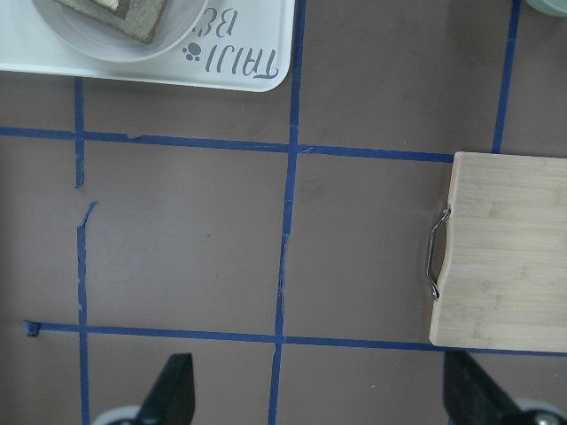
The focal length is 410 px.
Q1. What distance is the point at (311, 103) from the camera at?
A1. Seen from the camera, the point at (311, 103) lies at a depth of 0.464 metres.

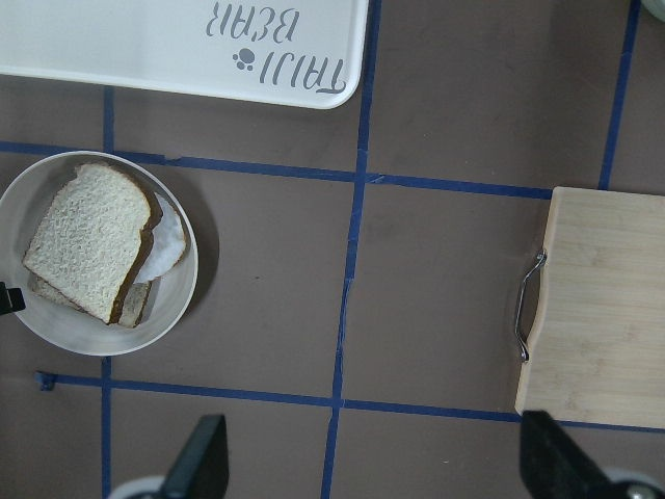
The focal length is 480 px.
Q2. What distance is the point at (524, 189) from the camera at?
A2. Seen from the camera, the point at (524, 189) lies at a depth of 0.467 metres.

